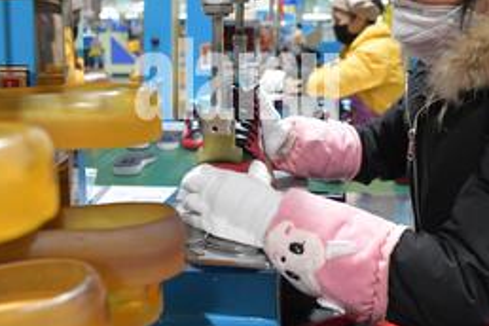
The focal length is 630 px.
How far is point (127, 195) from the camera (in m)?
2.253
